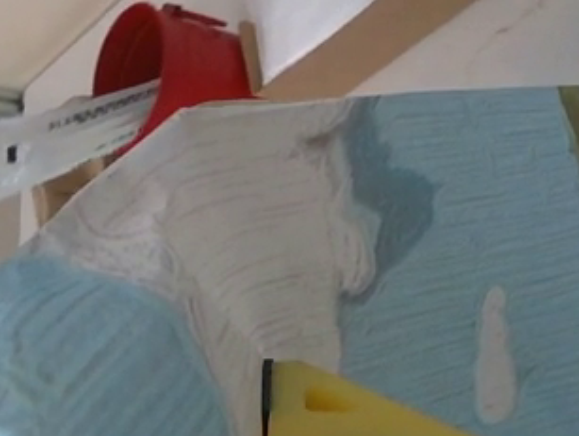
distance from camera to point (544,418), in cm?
13.6
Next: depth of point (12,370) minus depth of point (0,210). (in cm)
-88.7
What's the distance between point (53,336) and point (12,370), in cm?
0.5
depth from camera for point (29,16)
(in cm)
79.0
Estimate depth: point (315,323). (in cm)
11.1
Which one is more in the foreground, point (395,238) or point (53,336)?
point (53,336)
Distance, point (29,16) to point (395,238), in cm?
76.8
